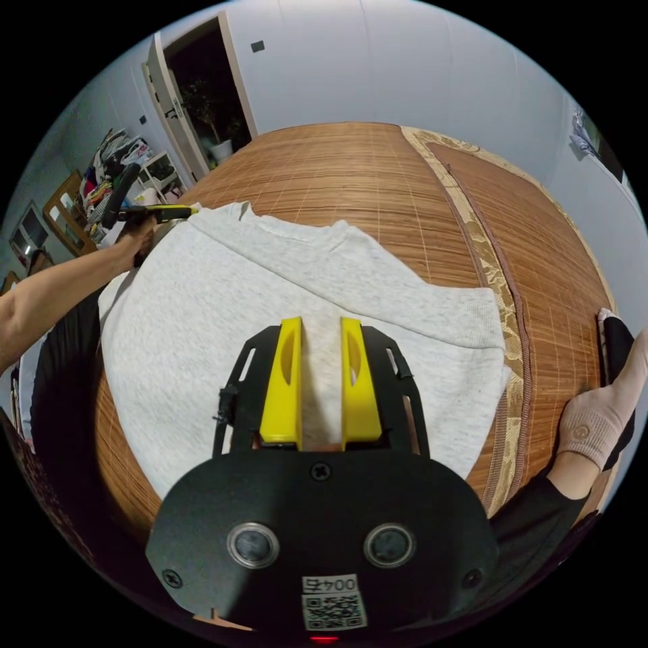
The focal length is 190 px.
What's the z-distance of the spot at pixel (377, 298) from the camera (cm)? about 21.9 centimeters
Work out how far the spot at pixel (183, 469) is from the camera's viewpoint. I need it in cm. about 13.8 centimeters
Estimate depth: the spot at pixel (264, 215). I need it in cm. about 34.9 centimeters
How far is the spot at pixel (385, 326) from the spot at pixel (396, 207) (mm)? about 295 millimeters
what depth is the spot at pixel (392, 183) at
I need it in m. about 0.377 meters
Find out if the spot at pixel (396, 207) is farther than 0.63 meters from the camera no
